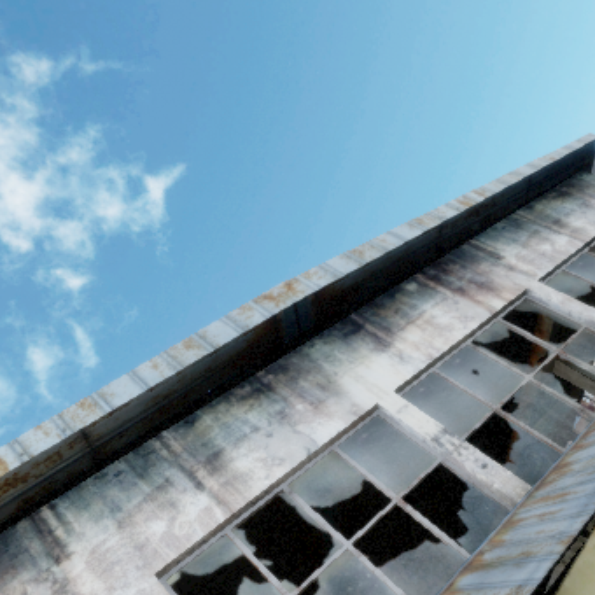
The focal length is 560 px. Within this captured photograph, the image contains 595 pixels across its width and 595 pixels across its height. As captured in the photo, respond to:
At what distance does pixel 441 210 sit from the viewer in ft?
37.5

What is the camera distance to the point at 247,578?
39.4 ft

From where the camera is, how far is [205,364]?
8.75m

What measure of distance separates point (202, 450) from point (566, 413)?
14.1m

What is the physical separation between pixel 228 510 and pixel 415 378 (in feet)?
11.6

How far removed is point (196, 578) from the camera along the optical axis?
1078 centimetres

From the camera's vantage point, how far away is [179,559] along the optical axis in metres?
6.89

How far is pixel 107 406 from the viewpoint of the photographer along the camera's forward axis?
26.4 ft

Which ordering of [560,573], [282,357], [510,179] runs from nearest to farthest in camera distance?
[560,573] < [282,357] < [510,179]

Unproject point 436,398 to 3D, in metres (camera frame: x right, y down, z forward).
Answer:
(3.72, 2.68, 14.31)

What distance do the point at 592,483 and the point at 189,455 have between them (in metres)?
5.36

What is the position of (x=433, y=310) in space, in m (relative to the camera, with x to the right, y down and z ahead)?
(2.51, 0.25, 10.04)

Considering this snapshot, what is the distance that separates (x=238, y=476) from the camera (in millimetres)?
7666

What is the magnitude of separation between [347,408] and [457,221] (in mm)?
5122

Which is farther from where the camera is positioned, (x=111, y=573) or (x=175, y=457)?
(x=175, y=457)

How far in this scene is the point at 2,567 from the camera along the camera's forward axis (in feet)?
23.3

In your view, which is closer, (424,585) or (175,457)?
(175,457)

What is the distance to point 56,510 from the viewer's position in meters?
7.67

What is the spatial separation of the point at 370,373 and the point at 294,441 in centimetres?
174

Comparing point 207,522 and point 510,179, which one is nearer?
point 207,522

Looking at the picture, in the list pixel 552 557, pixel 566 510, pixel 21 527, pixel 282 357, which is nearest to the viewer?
pixel 552 557

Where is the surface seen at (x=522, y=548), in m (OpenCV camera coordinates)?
(2.31, 2.59, 5.23)

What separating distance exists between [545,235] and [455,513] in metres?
12.3
